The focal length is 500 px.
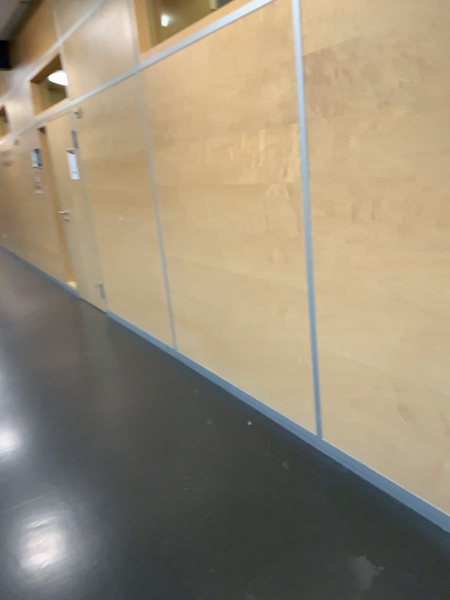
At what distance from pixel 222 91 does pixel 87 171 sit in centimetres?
259

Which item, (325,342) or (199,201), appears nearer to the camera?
(325,342)

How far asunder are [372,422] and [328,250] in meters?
0.75

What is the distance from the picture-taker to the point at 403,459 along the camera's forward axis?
6.53 ft

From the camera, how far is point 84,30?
13.2 feet

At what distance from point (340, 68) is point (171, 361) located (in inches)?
101

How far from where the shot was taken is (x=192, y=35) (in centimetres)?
264

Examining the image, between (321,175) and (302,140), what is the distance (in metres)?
0.18

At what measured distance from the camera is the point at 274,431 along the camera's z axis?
2.68 meters

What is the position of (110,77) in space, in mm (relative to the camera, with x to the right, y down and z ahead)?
(-846, -1607, 3703)

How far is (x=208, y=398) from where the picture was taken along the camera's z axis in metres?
3.16

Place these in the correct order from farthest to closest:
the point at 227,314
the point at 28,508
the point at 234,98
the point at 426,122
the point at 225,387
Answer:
the point at 225,387 > the point at 227,314 > the point at 234,98 > the point at 28,508 > the point at 426,122

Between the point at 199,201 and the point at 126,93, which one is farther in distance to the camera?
the point at 126,93

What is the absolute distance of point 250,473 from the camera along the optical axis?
2340 mm

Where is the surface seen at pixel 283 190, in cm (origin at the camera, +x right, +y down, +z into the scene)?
(27, -47, 228)

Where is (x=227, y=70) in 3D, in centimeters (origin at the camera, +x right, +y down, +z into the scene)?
(2, -110, 245)

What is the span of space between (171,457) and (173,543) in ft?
2.00

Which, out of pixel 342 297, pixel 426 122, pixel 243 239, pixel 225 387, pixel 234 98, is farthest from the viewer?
pixel 225 387

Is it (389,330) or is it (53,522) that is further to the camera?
(53,522)

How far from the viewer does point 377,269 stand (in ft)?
6.23

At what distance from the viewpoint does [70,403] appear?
3.24 m

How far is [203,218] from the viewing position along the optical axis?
298cm

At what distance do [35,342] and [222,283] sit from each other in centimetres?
234
